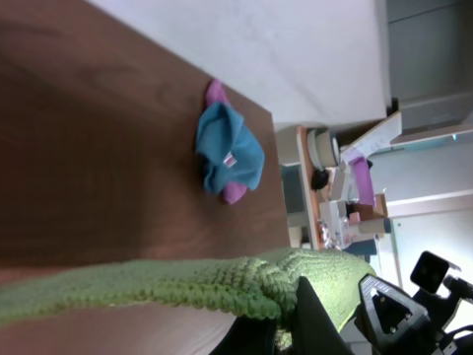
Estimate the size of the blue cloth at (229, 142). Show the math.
Real size ~ 14.7 cm
Opposite edges: (226, 105), (232, 180)
Apparent size = sqrt((232 - 226)**2 + (180 - 105)**2) = 75 px
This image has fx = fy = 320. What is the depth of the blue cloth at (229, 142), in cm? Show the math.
Depth = focal length * real size / apparent size = 320 * 14.7 / 75 = 62.7 cm
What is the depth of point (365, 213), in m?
1.981
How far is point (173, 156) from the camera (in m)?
0.536
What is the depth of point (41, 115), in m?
0.335
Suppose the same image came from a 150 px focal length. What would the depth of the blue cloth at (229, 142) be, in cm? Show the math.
Depth = focal length * real size / apparent size = 150 * 14.7 / 75 = 29.4 cm
